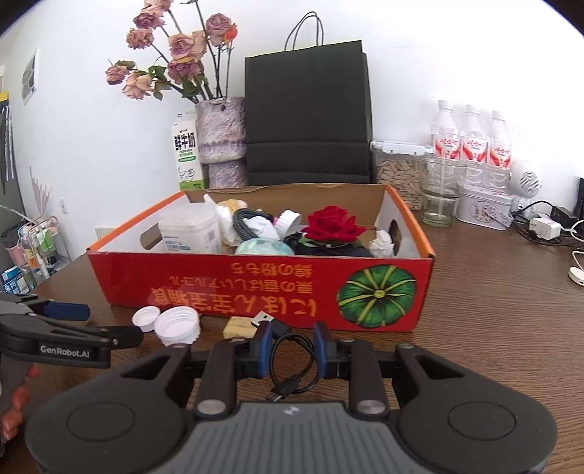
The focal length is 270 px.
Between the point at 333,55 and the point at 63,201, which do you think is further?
the point at 63,201

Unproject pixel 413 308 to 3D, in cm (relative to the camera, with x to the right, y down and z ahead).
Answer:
(9.3, 3.5, 19.4)

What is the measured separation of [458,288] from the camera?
0.26 m

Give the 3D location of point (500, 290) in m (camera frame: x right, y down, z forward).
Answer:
(0.235, 0.031, 0.242)

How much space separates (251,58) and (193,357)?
1.931ft

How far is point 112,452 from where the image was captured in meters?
0.03

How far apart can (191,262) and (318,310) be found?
10.7cm

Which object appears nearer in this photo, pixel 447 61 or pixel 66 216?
pixel 447 61

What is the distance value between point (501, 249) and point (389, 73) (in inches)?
16.58

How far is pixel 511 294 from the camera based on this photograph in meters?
0.23

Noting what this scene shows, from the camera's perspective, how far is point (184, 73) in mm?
416

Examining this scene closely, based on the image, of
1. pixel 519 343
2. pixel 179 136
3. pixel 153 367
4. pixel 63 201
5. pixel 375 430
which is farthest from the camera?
pixel 63 201

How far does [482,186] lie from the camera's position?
427 millimetres

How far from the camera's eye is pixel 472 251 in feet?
1.07

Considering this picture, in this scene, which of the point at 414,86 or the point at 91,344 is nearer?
the point at 91,344

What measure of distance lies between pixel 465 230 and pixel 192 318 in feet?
1.41

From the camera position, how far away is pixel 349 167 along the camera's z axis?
0.48m

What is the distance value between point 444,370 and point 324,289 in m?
0.13

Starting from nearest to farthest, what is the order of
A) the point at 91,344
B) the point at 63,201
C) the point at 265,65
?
1. the point at 91,344
2. the point at 265,65
3. the point at 63,201

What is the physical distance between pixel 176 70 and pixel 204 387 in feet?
1.91

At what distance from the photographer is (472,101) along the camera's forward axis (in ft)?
1.34

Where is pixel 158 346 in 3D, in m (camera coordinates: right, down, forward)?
(-0.118, 0.073, 0.209)

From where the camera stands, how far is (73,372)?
17.3cm
